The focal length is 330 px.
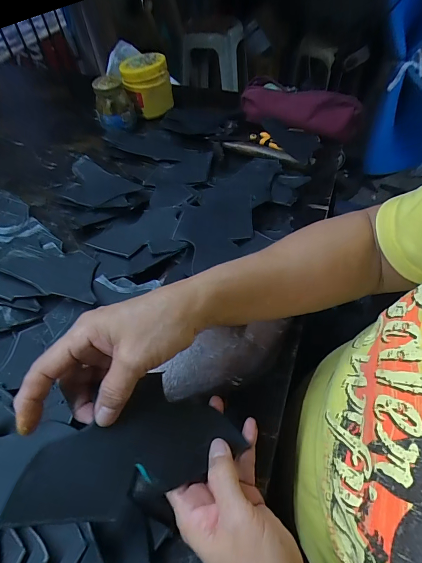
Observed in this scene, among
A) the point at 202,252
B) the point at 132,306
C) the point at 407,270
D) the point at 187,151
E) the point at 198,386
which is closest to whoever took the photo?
the point at 132,306

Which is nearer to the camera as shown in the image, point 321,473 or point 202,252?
point 321,473

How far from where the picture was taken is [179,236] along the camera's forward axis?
1.237 feet

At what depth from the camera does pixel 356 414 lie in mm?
265

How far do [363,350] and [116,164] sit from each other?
53.6 centimetres

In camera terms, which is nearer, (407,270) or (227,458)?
(227,458)

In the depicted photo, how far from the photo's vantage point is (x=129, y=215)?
50.0 centimetres

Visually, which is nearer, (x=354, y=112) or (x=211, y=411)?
(x=211, y=411)

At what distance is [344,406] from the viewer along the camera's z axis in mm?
281

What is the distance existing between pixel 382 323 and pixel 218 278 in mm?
135

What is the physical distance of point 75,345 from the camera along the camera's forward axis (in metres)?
0.23

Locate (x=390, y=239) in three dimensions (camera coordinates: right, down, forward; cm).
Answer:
(15.4, -3.6, 27.9)

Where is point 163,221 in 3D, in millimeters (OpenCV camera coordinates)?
(-67, -85, 464)

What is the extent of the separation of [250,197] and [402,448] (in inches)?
14.27

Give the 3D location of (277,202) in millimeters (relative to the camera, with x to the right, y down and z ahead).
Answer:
(102, -122, 506)

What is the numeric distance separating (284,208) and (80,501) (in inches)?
17.13

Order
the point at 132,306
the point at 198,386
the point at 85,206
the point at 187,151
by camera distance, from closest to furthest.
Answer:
1. the point at 132,306
2. the point at 198,386
3. the point at 85,206
4. the point at 187,151

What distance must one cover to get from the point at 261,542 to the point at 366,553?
0.204 feet

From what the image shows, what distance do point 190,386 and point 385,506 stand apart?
0.621 ft

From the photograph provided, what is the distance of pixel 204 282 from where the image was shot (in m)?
0.26

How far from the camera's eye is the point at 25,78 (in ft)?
2.78

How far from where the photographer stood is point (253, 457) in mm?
274

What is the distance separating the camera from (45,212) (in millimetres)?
553
